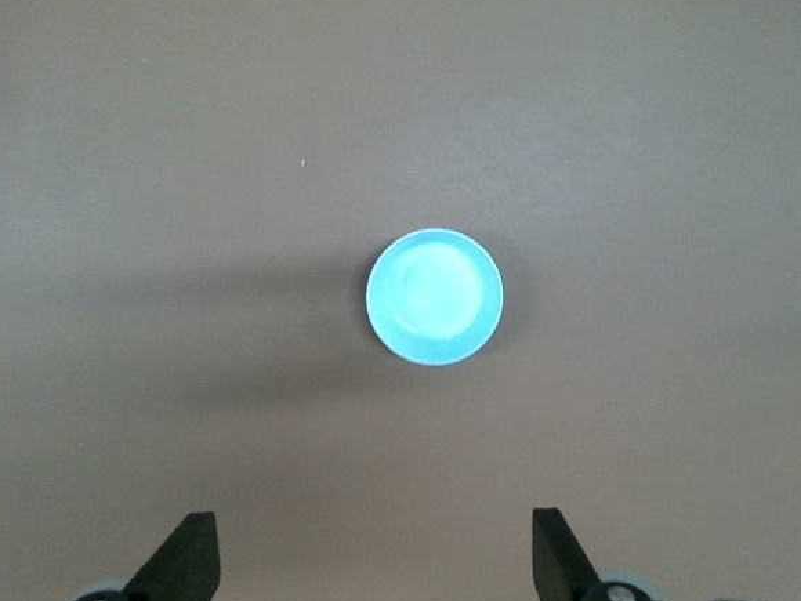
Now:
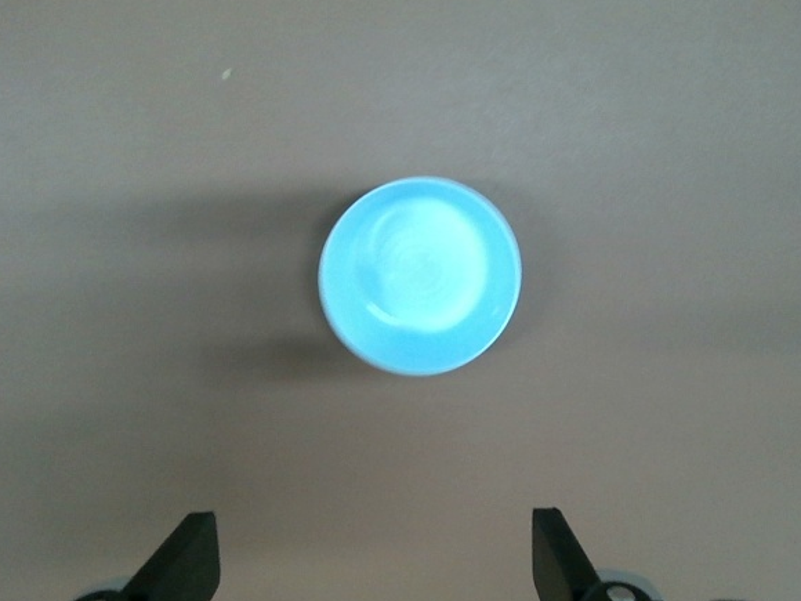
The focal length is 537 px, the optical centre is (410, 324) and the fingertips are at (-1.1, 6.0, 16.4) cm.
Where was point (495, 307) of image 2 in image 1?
[487, 318]
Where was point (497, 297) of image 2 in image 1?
[488, 311]
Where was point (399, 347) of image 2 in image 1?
[420, 349]
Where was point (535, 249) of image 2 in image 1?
[514, 277]
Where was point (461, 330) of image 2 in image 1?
[463, 337]
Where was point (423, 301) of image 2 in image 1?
[436, 317]
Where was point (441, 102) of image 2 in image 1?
[447, 179]
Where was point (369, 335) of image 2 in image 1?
[399, 341]
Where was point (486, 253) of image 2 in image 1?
[481, 280]
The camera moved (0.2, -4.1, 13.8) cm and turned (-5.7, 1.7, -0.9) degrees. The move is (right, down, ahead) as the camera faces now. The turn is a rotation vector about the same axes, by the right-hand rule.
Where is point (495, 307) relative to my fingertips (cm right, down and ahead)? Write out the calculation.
Same point in image 1: (487, 318)
Lens distortion: small
Corrected for the turn = (487, 318) rotated by (5.7, -1.7, 0.9) degrees = (472, 266)
Shift in y = 266 − 307 = -41 px
Pixels from centre = 266 − 324 = -58 px
Depth = (focal length × move down − pixels from centre × move ahead) ÷ shift = (537 × (-4.1) − (-58) × 13.8) ÷ (-41) = (-2201.7 − (-800.4)) ÷ (-41) = -1401.3 ÷ (-41) = 34.2 cm
Right of the camera = (x − centre x) × depth ÷ focal length = (495 − 410) × 34.2 ÷ 537 = 5.4 cm
Down from the camera = (y − centre y) × depth ÷ focal length = (307 − 324) × 34.2 ÷ 537 = -1.1 cm
From the fingertips = (right, down, depth) − fingertips = (5.4, -1.1, 34.2) − (-1.1, 6.0, 16.4) = (6.5, -7.1, 17.8) cm
Between the fingers? no
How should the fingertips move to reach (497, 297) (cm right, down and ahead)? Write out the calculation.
Same point in image 1: (488, 311)
Lens distortion: small
Corrected for the turn = (488, 311) rotated by (5.7, -1.7, 0.9) degrees = (473, 259)
Shift in y = 259 − 297 = -38 px
Pixels from centre = 259 − 324 = -65 px
Depth = (focal length × move down − pixels from centre × move ahead) ÷ shift = (537 × (-4.1) − (-65) × 13.8) ÷ (-38) = (-2201.7 − (-897)) ÷ (-38) = -1304.7 ÷ (-38) = 34.3 cm
Right of the camera = (x − centre x) × depth ÷ focal length = (497 − 410) × 34.3 ÷ 537 = 5.6 cm
Down from the camera = (y − centre y) × depth ÷ focal length = (297 − 324) × 34.3 ÷ 537 = -1.7 cm
From the fingertips = (right, down, depth) − fingertips = (5.6, -1.7, 34.3) − (-1.1, 6.0, 16.4) = (6.7, -7.7, 17.9) cm
Between the fingers? no
